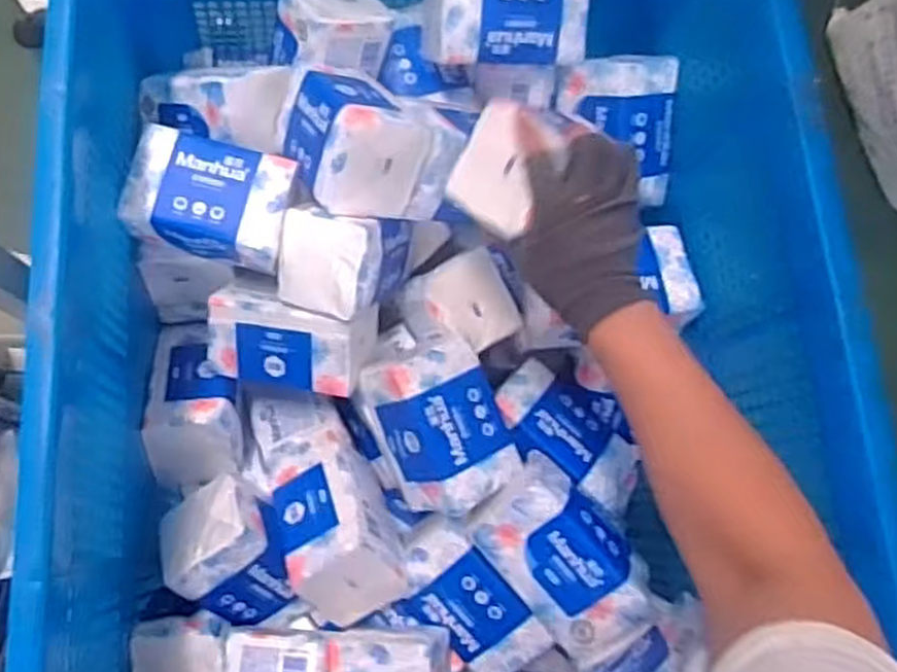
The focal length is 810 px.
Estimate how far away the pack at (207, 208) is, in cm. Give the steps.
Edge pixels: (127, 176), (283, 219)
Physical size ≈ 14.6 cm
Size in pixels = √((283 − 127)² + (219 − 176)²) = 162 px
Depth = focal length × physical size / size in pixels = 810 × 14.6 / 162 = 73.0 cm
